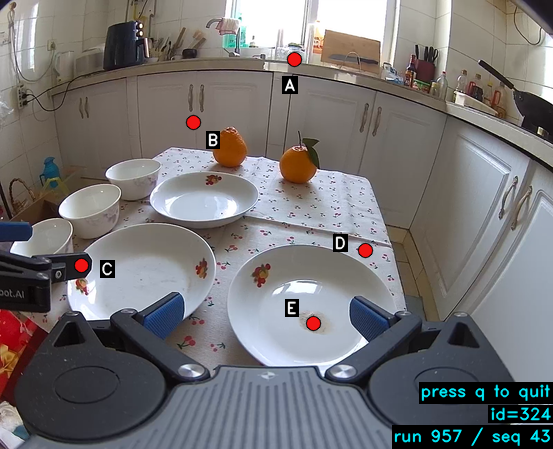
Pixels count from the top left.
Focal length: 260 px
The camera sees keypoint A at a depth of 123.6 centimeters.
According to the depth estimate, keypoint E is 26.4 centimeters from the camera.
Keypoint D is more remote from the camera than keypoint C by 24.0 centimeters.
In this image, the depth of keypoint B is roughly 119.4 centimeters.
